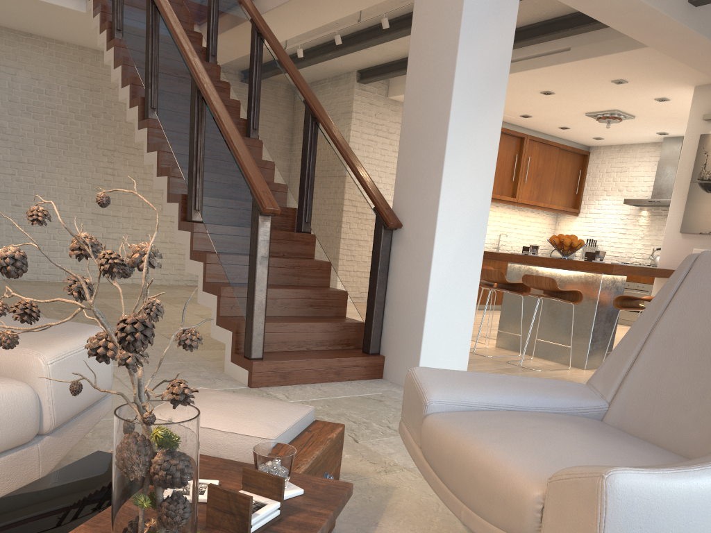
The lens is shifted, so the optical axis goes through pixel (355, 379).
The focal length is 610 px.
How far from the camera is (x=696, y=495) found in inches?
49.2

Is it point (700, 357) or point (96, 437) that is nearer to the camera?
point (700, 357)

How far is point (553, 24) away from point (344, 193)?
9.85 ft

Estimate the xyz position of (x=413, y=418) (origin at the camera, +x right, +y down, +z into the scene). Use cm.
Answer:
(19, 13, 199)

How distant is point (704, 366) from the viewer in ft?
5.81

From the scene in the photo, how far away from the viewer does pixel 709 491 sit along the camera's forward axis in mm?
1270

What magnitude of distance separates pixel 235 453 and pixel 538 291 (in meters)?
4.58

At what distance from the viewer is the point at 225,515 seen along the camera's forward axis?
109 centimetres

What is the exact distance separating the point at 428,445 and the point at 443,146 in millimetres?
2376

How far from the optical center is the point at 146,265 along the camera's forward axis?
34.8 inches

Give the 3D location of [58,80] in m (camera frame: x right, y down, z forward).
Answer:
(-3.59, -3.61, 7.31)

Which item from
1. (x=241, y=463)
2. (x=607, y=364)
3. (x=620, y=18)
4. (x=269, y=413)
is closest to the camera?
(x=241, y=463)

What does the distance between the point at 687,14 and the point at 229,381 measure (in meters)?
4.42

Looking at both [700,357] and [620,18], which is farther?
[620,18]

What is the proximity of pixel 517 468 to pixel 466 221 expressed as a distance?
2640 millimetres

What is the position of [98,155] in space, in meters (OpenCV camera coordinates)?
(-3.29, -2.88, 7.76)

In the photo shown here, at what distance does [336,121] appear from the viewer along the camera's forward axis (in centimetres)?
829

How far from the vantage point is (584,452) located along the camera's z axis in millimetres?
1594

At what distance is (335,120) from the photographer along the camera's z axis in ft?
27.3

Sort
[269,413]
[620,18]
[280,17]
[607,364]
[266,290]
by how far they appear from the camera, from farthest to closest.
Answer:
1. [280,17]
2. [620,18]
3. [266,290]
4. [607,364]
5. [269,413]

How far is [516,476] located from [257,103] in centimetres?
482

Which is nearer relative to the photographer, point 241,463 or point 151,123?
point 241,463

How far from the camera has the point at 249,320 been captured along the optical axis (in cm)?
358
